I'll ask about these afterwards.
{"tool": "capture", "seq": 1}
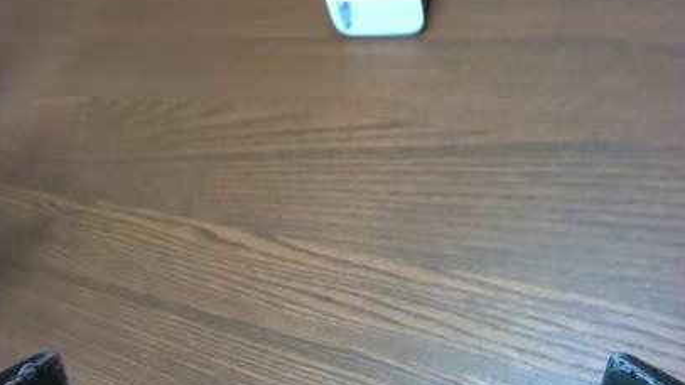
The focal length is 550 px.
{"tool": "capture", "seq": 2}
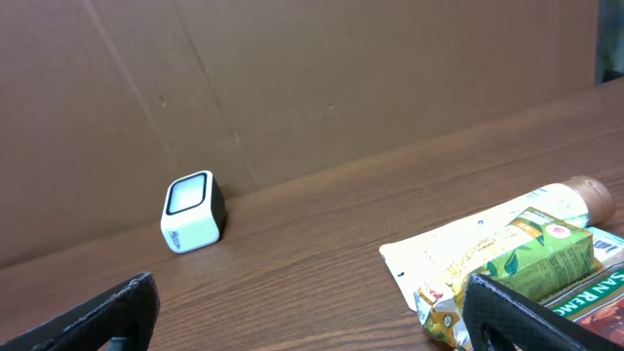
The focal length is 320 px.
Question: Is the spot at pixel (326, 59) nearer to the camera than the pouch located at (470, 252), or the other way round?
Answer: the pouch located at (470, 252)

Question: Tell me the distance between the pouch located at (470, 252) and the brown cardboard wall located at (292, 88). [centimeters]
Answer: 44.3 cm

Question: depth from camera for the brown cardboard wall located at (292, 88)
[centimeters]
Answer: 58.8 cm

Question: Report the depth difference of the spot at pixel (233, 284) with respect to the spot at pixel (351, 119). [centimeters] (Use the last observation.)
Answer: -19.8 cm

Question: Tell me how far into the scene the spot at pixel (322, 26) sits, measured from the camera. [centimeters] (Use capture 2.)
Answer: 54.3 cm

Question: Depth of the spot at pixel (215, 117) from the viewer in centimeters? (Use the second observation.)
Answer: 61.3 cm

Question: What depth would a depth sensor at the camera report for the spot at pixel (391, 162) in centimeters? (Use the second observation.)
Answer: 57.2 cm

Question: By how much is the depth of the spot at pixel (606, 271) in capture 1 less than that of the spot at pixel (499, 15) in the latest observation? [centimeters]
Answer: 17.2 cm

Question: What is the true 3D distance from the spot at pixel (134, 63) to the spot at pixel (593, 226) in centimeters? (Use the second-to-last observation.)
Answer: 50.6 cm

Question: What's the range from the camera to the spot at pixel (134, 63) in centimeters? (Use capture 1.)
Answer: 61.8 cm

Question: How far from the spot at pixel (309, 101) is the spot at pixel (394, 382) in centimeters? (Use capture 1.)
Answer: 26.1 cm

